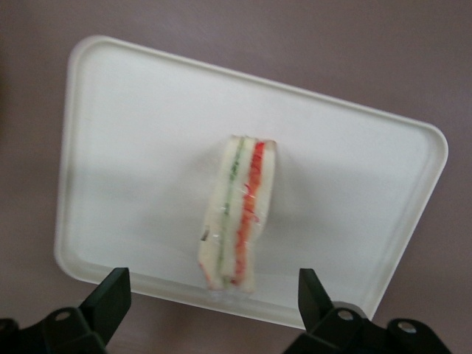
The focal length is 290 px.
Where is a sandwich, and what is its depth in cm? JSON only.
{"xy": [240, 214], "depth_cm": 25.8}
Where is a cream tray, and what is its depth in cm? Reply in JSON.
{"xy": [133, 133], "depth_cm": 29.6}
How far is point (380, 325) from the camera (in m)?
0.36
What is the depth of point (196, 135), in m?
0.30
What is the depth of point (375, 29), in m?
0.27
